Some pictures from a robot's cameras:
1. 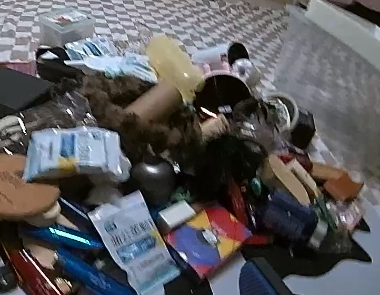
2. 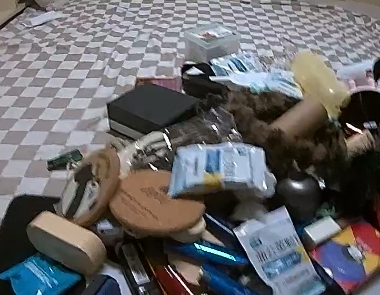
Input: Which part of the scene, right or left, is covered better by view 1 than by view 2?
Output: right
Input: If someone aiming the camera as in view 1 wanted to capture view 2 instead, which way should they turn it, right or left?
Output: left
